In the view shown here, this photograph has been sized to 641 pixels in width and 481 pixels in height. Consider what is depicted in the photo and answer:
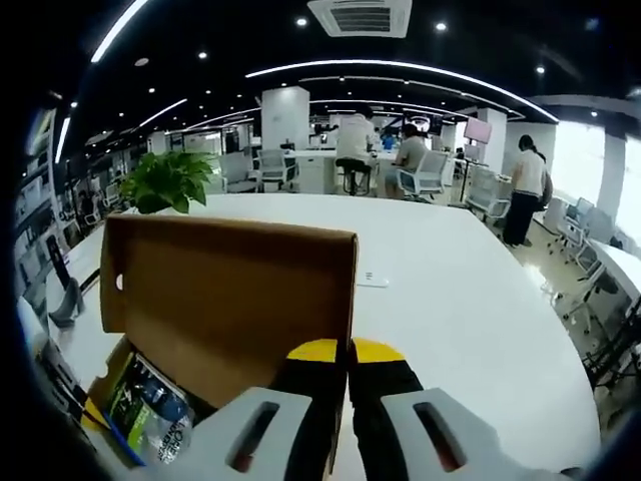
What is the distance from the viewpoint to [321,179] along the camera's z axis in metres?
3.105

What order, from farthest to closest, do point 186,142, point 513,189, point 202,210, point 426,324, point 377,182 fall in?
point 186,142, point 377,182, point 513,189, point 202,210, point 426,324

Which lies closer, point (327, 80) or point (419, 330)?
point (419, 330)

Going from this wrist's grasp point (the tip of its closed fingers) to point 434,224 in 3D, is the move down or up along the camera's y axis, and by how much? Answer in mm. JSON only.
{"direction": "up", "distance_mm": 127}

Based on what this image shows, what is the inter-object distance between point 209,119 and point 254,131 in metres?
1.656

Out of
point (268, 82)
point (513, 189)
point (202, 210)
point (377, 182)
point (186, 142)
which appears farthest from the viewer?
point (186, 142)

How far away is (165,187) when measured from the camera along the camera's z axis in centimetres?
46.0

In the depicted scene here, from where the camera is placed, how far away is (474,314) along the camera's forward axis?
332 mm

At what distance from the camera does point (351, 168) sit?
8.271ft

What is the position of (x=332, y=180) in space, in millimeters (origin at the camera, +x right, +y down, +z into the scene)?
(-90, -1018, 3257)

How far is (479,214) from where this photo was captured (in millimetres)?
2920

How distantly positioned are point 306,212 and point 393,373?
2.418 ft

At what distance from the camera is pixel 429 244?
0.579 m

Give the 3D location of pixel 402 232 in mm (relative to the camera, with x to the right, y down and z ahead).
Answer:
(200, -37, 635)

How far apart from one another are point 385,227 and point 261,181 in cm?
307.7

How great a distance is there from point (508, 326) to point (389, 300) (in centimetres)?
26.1

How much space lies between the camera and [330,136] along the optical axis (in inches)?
204.53

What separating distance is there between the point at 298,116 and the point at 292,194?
198.20 inches

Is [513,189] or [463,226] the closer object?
[463,226]

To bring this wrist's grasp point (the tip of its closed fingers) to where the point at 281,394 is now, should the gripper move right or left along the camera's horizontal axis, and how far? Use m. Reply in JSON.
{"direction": "left", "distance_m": 0.031}

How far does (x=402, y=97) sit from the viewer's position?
191.67 inches

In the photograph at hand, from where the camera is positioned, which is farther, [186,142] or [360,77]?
[186,142]

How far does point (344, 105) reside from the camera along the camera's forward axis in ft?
16.973

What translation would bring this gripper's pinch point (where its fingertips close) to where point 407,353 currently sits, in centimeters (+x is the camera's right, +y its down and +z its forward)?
(9.4, 10.9, 15.0)

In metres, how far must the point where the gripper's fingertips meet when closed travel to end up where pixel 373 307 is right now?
0.253

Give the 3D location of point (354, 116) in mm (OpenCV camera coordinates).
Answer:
(193, -1515, 2164)

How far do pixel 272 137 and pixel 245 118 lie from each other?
1205 mm
